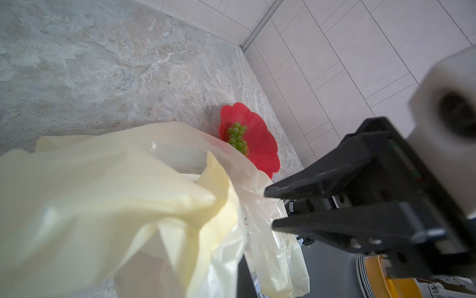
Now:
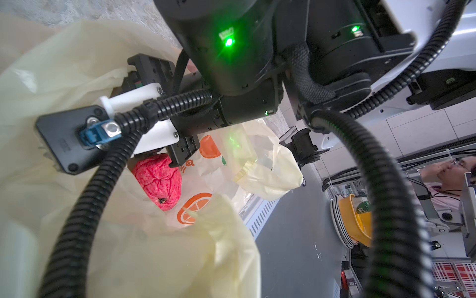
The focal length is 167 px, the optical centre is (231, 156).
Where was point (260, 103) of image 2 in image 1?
moved
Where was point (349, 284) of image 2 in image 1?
out of view
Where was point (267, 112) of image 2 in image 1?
moved
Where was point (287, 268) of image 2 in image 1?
out of view
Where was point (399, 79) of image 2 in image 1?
moved
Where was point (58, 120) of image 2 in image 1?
moved
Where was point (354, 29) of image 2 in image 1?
moved
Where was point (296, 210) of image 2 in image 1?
[313, 270]
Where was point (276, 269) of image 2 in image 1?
out of view
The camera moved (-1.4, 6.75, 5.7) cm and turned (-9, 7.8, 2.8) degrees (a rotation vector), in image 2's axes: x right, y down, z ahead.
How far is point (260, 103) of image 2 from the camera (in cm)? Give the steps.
In image 1: it moved, so can't triangulate
Depth ≈ 14.9 cm
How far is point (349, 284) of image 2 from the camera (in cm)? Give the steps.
In image 1: out of view, so can't triangulate
Depth ≈ 61.4 cm
